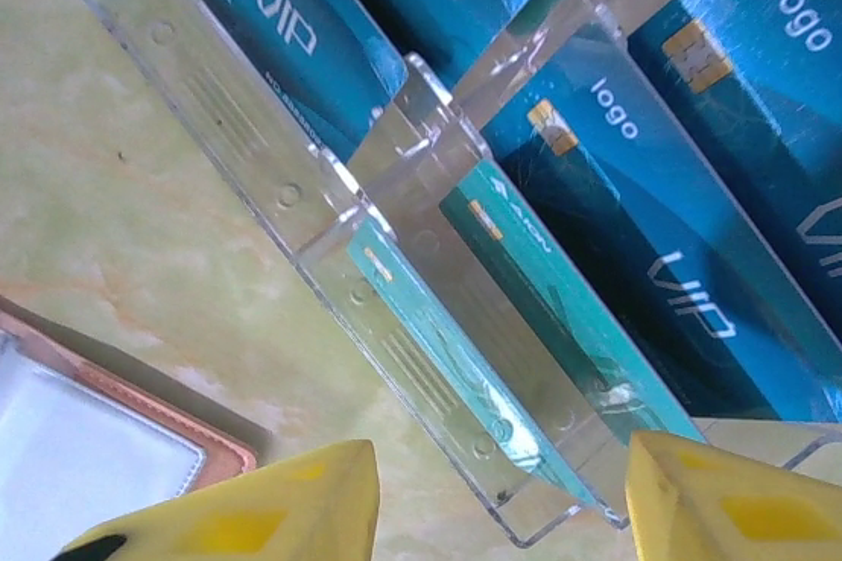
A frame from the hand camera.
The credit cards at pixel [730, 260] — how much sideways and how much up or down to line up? To aim the arm at the credit cards at pixel [730, 260], jog it 4.2 cm to the right and 2.2 cm up.
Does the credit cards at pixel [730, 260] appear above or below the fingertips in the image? The credit cards at pixel [730, 260] appears above the fingertips in the image.
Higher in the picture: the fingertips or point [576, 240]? In the picture, point [576, 240] appears higher than the fingertips.
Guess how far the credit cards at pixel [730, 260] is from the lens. Looking through the camera, the credit cards at pixel [730, 260] is about 10.8 cm away.
